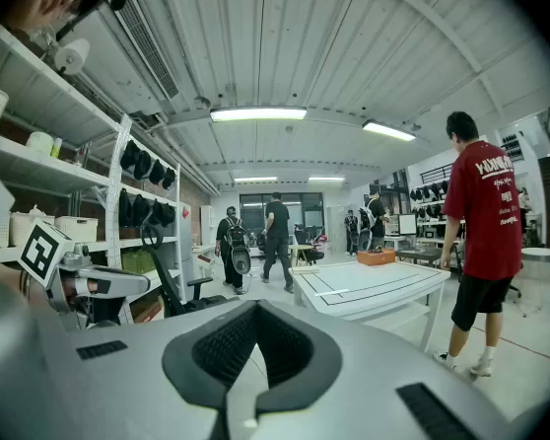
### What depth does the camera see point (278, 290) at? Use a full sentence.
Point (278, 290) sits 97.4 inches from the camera.

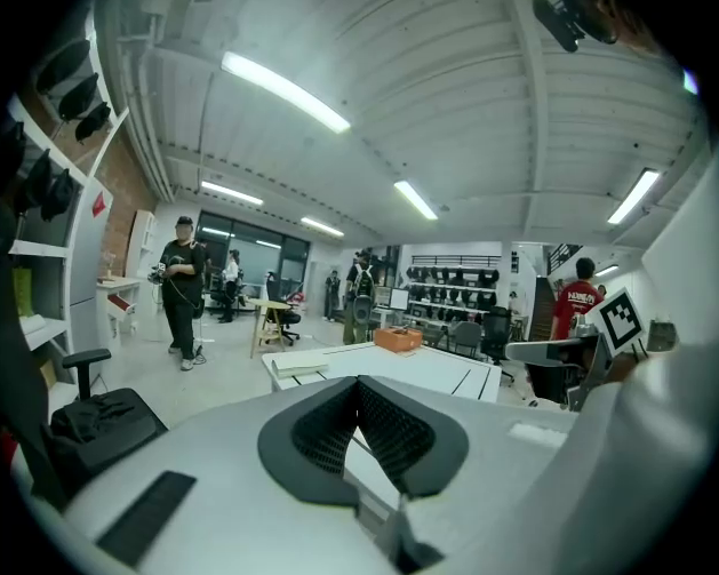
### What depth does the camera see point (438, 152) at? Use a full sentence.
Point (438, 152) sits 68.7 inches from the camera.

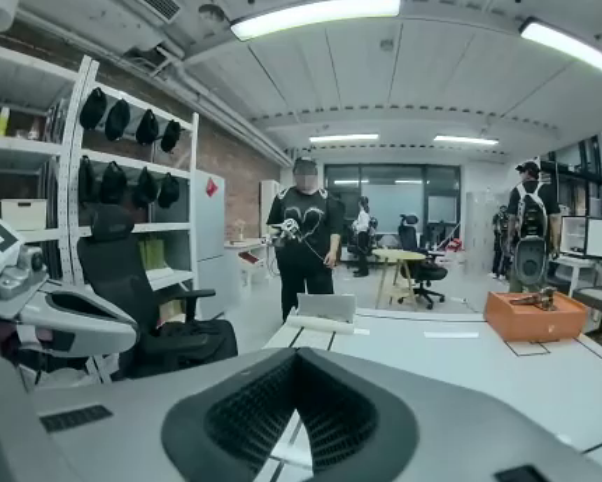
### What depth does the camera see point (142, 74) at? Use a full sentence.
Point (142, 74) sits 58.9 inches from the camera.

